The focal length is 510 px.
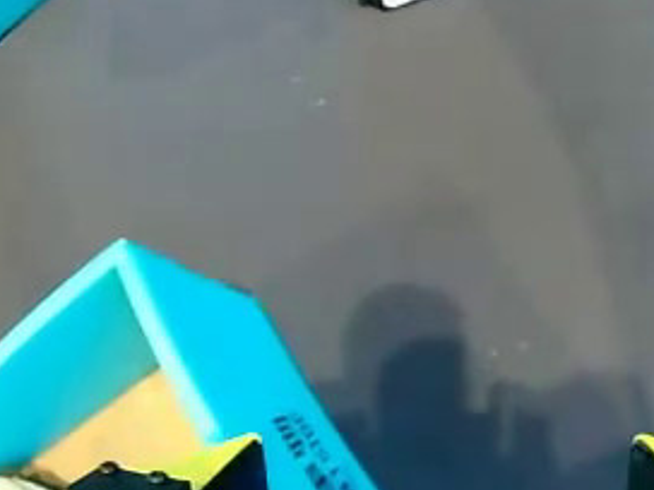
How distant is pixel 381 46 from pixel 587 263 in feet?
0.674

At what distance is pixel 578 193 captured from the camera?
0.950 ft

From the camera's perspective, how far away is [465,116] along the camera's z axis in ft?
1.039

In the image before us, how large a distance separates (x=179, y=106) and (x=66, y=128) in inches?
4.50

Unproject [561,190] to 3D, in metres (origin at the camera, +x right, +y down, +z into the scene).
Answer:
(0.145, -0.035, 0.292)

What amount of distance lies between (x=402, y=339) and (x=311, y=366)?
5.7 centimetres

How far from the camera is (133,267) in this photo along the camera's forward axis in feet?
0.581

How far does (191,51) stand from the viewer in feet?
1.230

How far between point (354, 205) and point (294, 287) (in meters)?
0.062

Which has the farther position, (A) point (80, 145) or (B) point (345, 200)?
(A) point (80, 145)

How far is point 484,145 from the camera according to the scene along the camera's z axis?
30.9cm

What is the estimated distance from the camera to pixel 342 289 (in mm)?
305

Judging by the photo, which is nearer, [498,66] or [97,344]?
[97,344]

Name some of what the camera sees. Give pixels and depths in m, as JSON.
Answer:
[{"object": "shoebox", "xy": [244, 392], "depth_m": 0.200}]

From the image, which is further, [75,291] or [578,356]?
[578,356]

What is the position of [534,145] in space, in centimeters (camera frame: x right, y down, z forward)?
(13.1, -6.5, 30.3)

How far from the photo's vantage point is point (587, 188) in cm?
28.9

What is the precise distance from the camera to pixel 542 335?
0.899 ft
